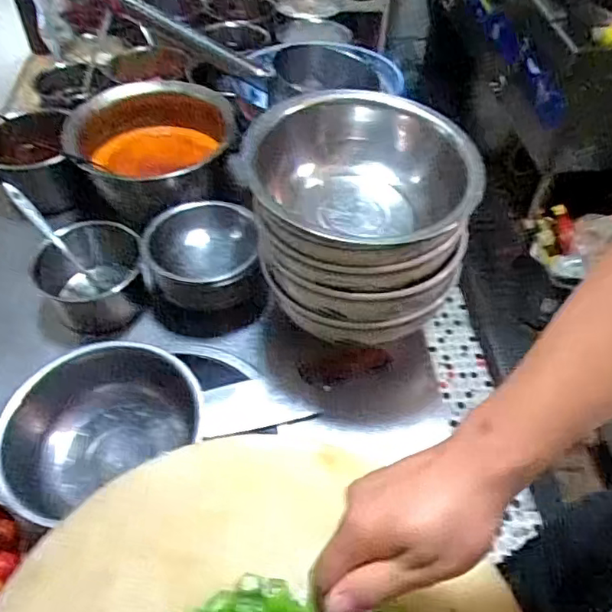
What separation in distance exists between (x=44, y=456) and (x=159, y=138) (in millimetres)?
598

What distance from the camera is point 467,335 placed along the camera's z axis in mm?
1917

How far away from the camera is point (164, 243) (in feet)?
2.77

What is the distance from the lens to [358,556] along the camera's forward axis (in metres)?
0.36

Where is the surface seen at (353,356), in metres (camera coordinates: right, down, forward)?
(0.066, 0.070, 0.799)

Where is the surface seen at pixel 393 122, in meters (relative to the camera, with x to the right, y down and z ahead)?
(0.115, -0.242, 0.751)

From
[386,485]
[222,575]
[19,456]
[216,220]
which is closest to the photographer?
[386,485]

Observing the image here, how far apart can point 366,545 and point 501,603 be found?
0.20 m

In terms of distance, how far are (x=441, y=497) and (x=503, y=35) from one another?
2.26 m

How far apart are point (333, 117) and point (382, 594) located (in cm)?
58.1

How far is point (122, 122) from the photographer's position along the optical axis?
100.4cm

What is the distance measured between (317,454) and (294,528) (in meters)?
0.08

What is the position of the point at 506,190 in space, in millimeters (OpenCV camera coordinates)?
(762, -438, 2177)

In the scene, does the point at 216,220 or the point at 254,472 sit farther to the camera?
the point at 216,220

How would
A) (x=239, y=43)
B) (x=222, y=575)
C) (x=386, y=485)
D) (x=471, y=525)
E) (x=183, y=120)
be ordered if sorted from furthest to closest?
(x=239, y=43) → (x=183, y=120) → (x=222, y=575) → (x=386, y=485) → (x=471, y=525)

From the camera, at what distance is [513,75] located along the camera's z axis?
1.93m

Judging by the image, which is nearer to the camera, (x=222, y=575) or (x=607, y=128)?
(x=222, y=575)

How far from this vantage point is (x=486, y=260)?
2051 millimetres

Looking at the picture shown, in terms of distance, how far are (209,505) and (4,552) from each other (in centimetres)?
22.6

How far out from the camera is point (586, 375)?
0.34 meters

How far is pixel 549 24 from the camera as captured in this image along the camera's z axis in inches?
66.81

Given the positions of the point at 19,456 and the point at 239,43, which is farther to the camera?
the point at 239,43

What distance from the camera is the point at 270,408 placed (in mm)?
752
